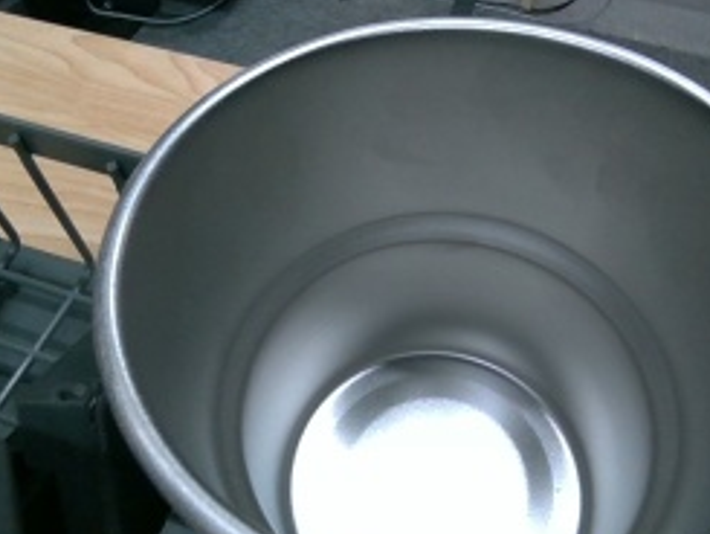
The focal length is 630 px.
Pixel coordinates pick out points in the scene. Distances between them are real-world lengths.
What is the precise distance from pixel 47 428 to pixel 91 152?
0.333 ft

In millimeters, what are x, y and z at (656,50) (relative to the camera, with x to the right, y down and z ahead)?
(670, -481, 1363)

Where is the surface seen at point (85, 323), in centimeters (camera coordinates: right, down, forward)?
(-8.3, 1.8, 19.9)

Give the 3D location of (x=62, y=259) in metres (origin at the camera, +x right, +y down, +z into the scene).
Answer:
(-0.097, -0.002, 0.214)

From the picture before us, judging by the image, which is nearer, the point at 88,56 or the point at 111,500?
the point at 111,500

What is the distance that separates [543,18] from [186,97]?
132.4 cm

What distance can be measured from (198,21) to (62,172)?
1.272m

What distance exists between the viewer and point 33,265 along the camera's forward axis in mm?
210

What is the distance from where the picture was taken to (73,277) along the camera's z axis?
20.8cm

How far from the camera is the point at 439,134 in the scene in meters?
0.089

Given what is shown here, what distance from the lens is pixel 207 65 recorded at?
0.328m

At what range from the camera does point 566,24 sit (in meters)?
1.422

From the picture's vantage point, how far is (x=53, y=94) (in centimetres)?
32.1

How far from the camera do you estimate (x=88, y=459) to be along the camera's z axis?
0.066 metres

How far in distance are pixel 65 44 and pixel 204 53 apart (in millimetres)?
1100

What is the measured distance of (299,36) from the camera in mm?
1405

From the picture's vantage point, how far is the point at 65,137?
0.152 m

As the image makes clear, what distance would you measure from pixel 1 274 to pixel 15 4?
5.015 feet
